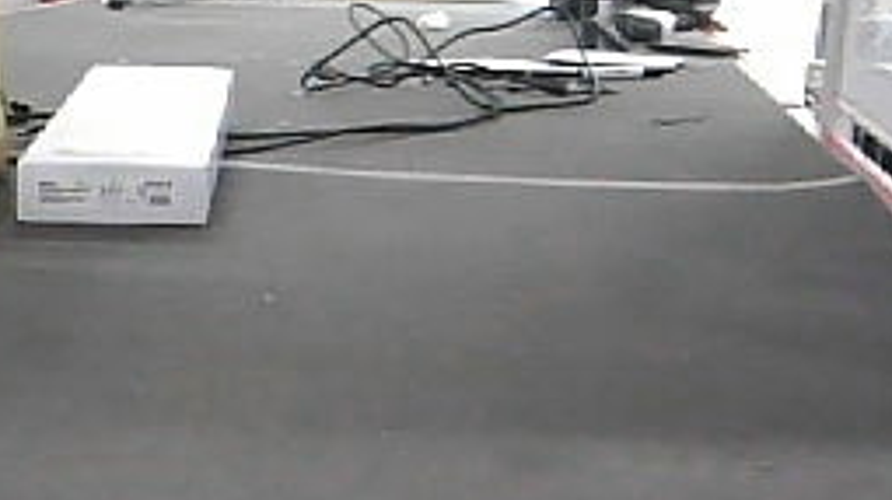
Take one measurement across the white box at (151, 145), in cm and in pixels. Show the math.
Real span ≈ 13.9 cm
Opposite edges: (33, 145), (222, 145)
Span in the image = 222 - 33 = 189 px
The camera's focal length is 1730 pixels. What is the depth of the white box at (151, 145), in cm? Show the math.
Distance = focal length · real span / span in the image = 1730 · 13.9 / 189 = 127.2 cm
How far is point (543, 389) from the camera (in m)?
0.899
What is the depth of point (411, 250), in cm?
120.9
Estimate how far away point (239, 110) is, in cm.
184.8
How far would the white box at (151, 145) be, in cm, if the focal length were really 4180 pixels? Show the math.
Distance = focal length · real span / span in the image = 4180 · 13.9 / 189 = 307.4 cm
